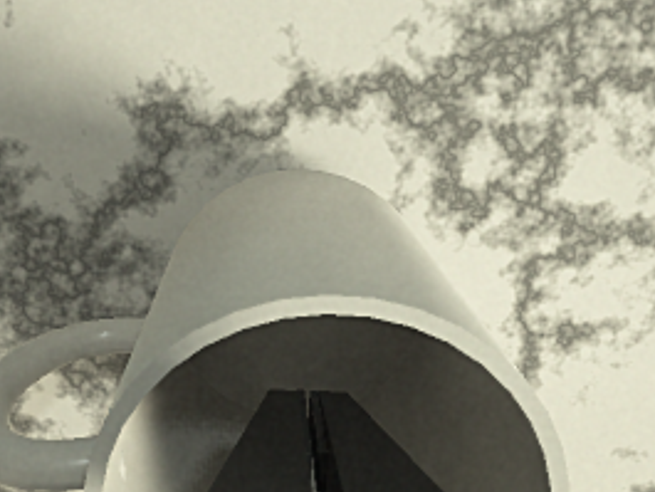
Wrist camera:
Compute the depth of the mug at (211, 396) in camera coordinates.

The depth is 22.8cm.

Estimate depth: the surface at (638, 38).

22.2cm, roughly.

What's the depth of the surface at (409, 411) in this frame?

Looks like 21.3cm.

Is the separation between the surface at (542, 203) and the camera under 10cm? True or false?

false

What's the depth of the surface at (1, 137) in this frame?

I'd estimate 21.3cm.

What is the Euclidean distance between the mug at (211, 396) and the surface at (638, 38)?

Straight line: 15.5cm.

